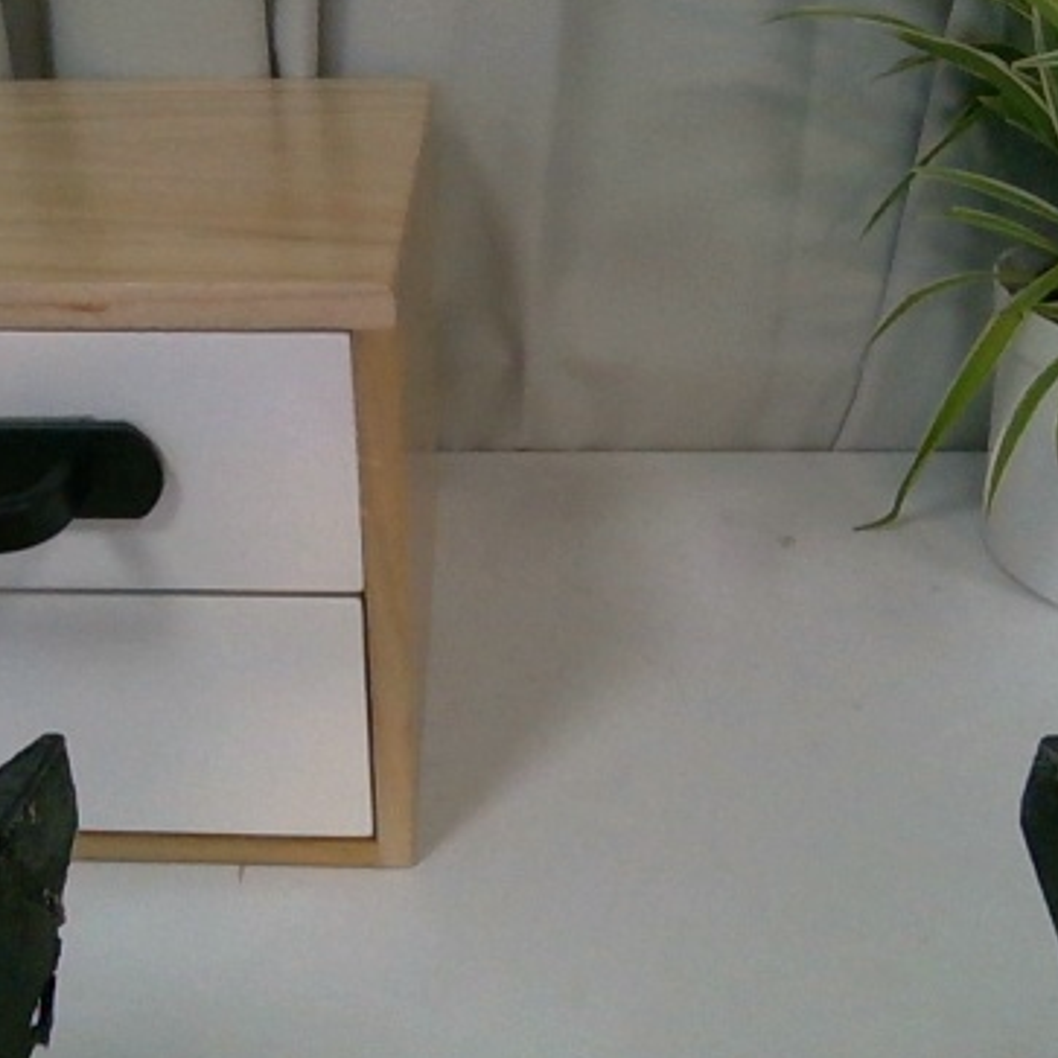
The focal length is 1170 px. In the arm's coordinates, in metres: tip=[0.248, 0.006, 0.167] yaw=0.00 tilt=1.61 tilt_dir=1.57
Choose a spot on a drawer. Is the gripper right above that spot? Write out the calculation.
Drawer: pixel (257, 479)
Spot straight below the gripper: below the image
Offset right in the image ≈ -0.055 m
Offset up in the image ≈ 0.200 m
Image right, in the arm's axes = (cos(yaw), sin(yaw)) = (cos(0.00), sin(0.00)) = (1.000, 0.000)
Image up, in the arm's axes = (-sin(yaw), cos(yaw)) = (0.000, 1.000)
Move = offset right × image right + offset up × image up = -0.055 × (1.000, 0.000) + 0.200 × (0.000, 1.000) = (-0.055, 0.200) m
New position = tip + move = (0.248, 0.006) + (-0.055, 0.200) = (0.193, 0.206) m
Distance to move = √((-0.055)² + 0.200²) = 0.207 m
Lined up (within 0.02 m)? 0.207 ≥ 0.02, so no
